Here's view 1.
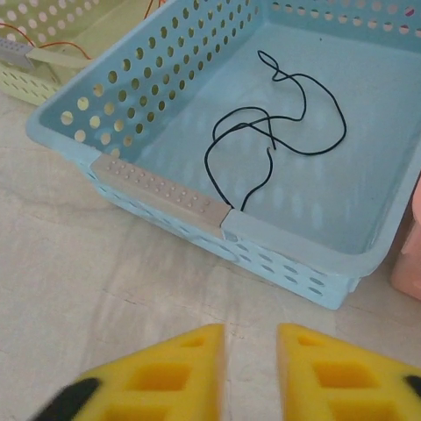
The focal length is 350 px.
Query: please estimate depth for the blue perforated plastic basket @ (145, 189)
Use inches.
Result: The blue perforated plastic basket @ (145, 189) sits 6.3 inches from the camera.
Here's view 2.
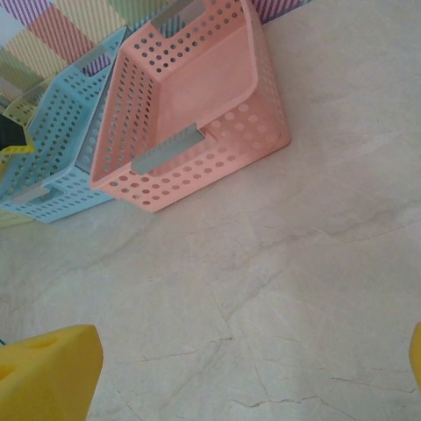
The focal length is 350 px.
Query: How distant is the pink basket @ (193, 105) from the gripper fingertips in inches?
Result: The pink basket @ (193, 105) lies roughly 17.0 inches from the fingertips.
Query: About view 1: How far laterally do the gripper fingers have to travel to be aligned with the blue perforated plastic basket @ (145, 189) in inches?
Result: With respect to the gripper tips, the lateral displacement of the blue perforated plastic basket @ (145, 189) is 1.9 inches to the left.
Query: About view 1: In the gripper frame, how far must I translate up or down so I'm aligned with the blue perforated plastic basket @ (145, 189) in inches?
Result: From the hand camera's perspective, the blue perforated plastic basket @ (145, 189) is offset from the gripper centerline by 0.4 inches up.
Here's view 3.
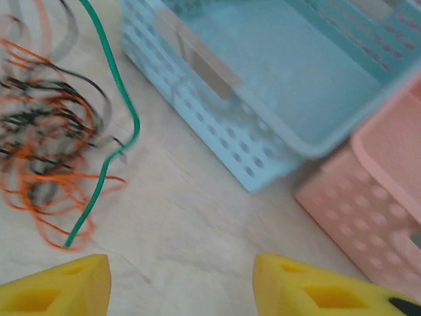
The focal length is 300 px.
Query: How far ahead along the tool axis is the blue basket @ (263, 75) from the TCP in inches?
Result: The gripper's remaining advance to be level with the blue basket @ (263, 75) is 10.3 inches.
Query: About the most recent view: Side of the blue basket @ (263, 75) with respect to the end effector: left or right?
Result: To reach the blue basket @ (263, 75), the hand has to go right.
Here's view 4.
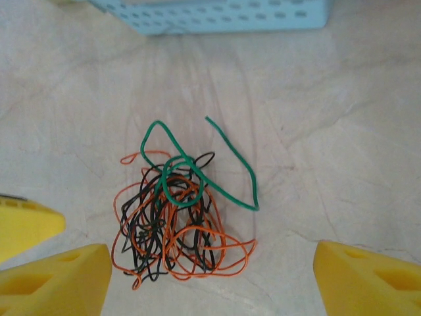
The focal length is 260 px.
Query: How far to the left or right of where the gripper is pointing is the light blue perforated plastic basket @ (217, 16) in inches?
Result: To be in line with the light blue perforated plastic basket @ (217, 16), the fingertips should slide 0.2 inches to the right.
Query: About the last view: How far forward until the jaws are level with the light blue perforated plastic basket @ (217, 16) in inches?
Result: Along the tool axis, the light blue perforated plastic basket @ (217, 16) sits beyond the tool tip by 6.5 inches.
